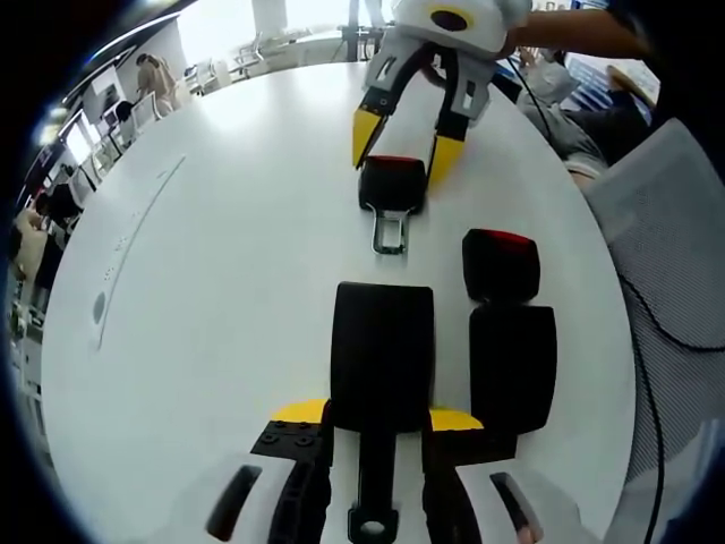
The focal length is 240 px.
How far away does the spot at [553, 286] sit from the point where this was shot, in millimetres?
157 mm
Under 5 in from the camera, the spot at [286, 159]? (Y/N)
N
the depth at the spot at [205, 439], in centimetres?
10.9 cm
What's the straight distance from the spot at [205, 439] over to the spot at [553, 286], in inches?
11.3 in
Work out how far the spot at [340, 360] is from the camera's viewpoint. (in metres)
0.102 m
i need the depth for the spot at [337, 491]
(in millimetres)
104 mm
